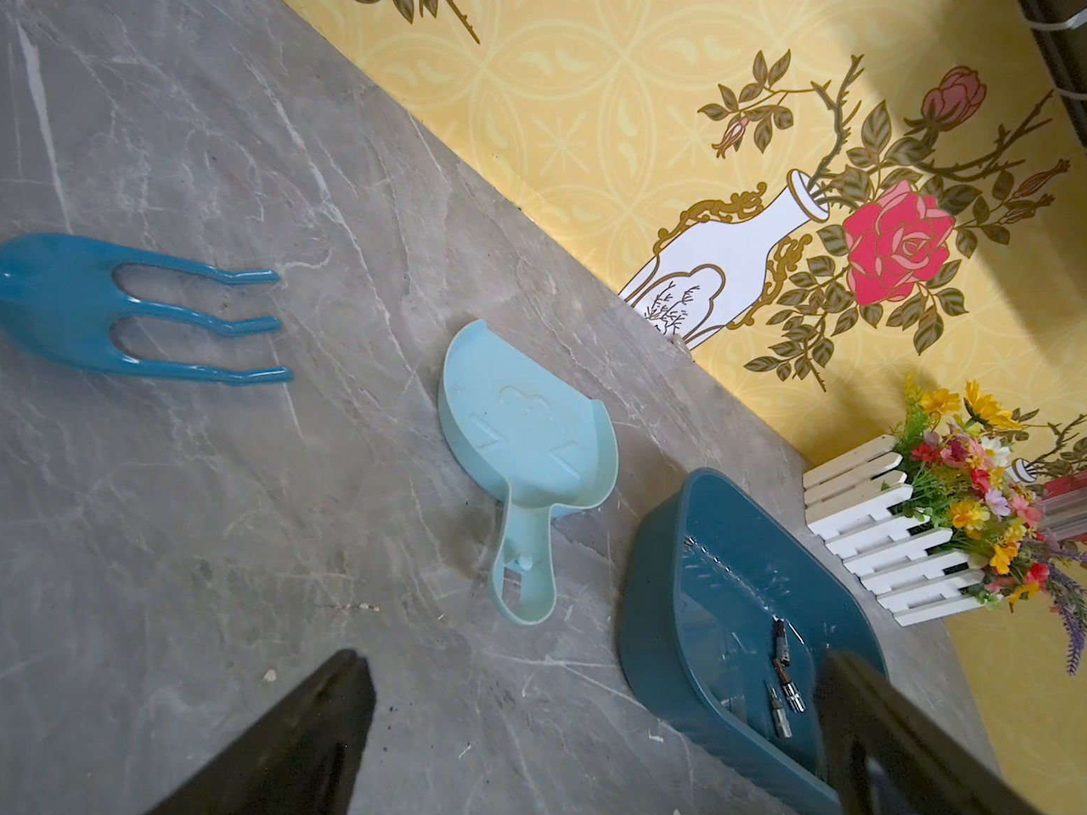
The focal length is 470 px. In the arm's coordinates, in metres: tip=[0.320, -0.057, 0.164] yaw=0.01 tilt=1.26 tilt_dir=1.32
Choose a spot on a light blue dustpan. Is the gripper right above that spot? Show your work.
Light blue dustpan: at (529, 453)
Going straight down, the gripper lands at: (335, 757)
Error right in the picture ≈ 0.076 m
Error up in the picture ≈ 0.173 m
Picture right, in the arm's axes = (cos(yaw), sin(yaw)) = (cos(0.01), sin(0.01)) = (1.000, 0.010)
Picture up, in the arm's axes = (-sin(yaw), cos(yaw)) = (-0.010, 1.000)
Move = error right × picture right + error up × picture up = 0.076 × (1.000, 0.010) + 0.173 × (-0.010, 1.000) = (0.074, 0.174) m
Goal = tip + move = (0.320, -0.057) + (0.074, 0.174) = (0.394, 0.117) m
Distance to move = √(0.074² + 0.174²) = 0.189 m
Lined up (within 0.02 m)? 0.189 ≥ 0.02, so no
